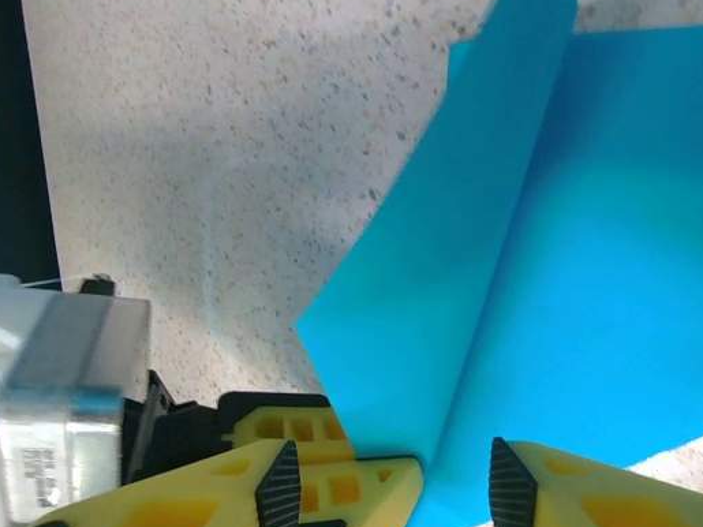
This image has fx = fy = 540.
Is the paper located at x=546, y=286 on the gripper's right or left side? Right.
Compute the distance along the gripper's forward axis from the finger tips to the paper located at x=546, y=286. 7.0 centimetres.
